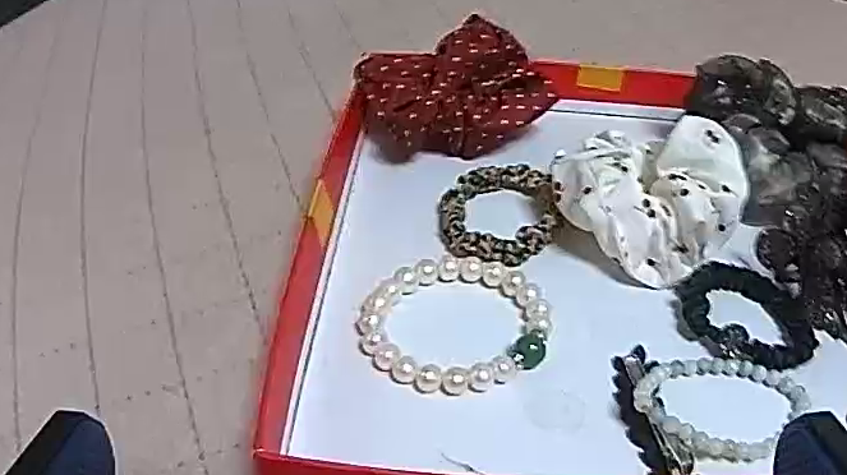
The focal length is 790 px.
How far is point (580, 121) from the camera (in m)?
0.418
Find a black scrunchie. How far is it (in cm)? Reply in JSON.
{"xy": [746, 314], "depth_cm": 29.7}
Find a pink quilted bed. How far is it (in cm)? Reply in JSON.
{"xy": [44, 231], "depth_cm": 33.7}
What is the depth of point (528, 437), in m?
0.250
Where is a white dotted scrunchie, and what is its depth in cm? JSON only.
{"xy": [649, 197], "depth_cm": 30.5}
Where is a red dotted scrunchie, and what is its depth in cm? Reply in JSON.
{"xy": [452, 100], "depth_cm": 35.7}
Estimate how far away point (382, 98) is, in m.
0.375
